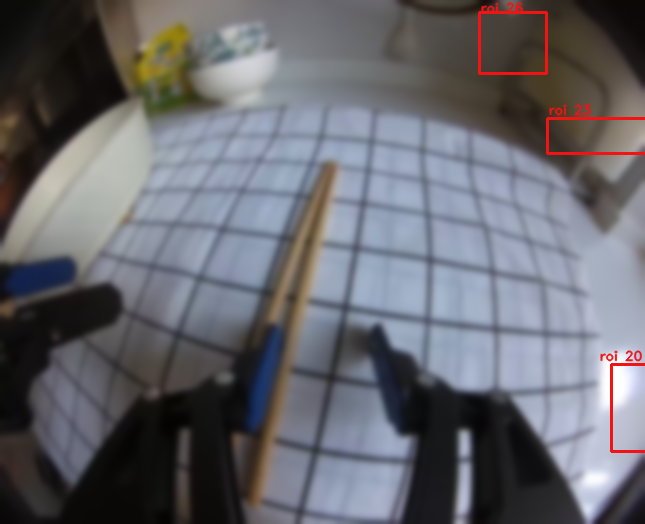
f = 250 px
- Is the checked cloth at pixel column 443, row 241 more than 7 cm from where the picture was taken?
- Yes
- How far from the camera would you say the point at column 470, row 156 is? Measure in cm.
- Around 18.0 cm
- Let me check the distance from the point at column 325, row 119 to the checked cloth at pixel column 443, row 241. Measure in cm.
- Around 15.8 cm
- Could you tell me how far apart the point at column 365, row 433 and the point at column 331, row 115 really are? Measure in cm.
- Around 25.1 cm
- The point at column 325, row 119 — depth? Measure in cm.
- Around 20.3 cm
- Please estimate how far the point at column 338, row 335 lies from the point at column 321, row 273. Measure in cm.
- Around 3.8 cm
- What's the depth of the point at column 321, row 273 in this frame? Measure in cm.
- Around 14.4 cm
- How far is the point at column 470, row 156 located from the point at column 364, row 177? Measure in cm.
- Around 10.9 cm
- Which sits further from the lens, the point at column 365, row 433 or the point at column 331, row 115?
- The point at column 331, row 115
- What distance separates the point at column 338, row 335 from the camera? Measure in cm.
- Around 12.6 cm
